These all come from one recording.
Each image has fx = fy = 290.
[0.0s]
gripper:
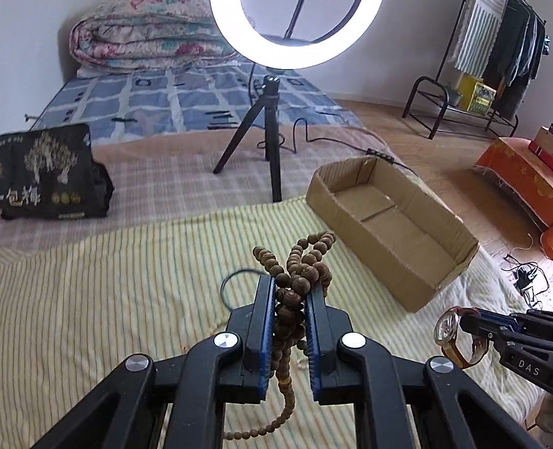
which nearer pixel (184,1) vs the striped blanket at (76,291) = the striped blanket at (76,291)
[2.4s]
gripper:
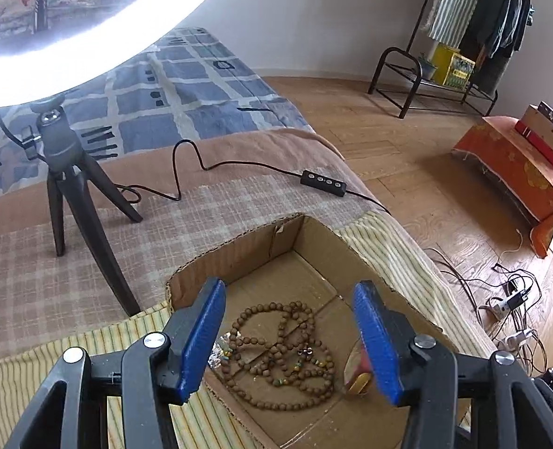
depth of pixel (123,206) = 29 centimetres
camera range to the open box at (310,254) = 32 centimetres
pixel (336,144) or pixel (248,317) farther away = pixel (336,144)
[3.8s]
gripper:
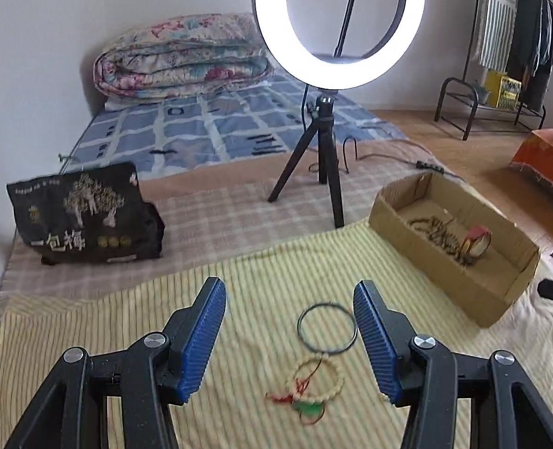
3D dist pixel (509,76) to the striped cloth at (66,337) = 280 centimetres
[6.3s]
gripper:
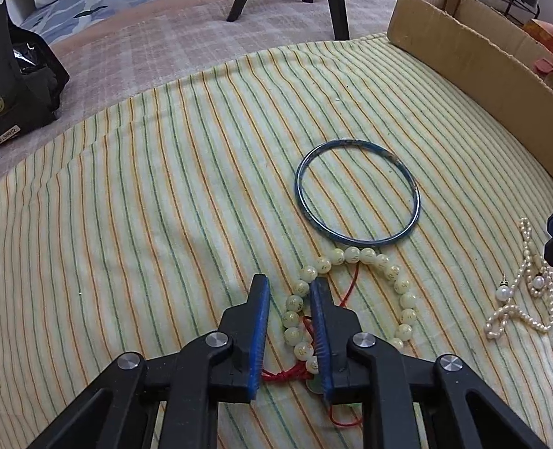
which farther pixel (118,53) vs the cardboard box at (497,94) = pixel (118,53)
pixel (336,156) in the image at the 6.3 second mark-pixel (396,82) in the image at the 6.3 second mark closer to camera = pixel (336,156) in the image at the 6.3 second mark
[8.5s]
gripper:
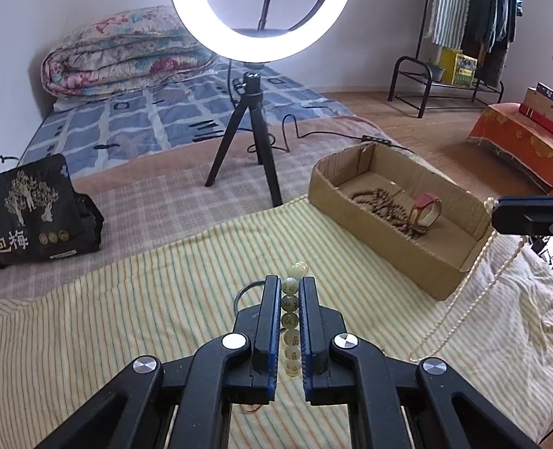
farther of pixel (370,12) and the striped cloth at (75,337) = pixel (370,12)
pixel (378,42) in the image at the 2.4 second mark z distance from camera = 164 centimetres
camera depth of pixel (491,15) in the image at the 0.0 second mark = 121 centimetres
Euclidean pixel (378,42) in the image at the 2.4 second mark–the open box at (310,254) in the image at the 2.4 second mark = 198 centimetres
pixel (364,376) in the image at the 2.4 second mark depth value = 20 centimetres
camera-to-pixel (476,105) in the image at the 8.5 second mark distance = 224 centimetres
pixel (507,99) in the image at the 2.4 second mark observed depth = 194 centimetres
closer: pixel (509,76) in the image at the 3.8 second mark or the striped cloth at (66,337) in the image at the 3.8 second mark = the striped cloth at (66,337) in the image at the 3.8 second mark
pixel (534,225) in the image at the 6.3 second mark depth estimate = 14 centimetres
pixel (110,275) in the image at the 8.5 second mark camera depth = 32 centimetres
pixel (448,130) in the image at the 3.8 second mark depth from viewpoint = 171 centimetres
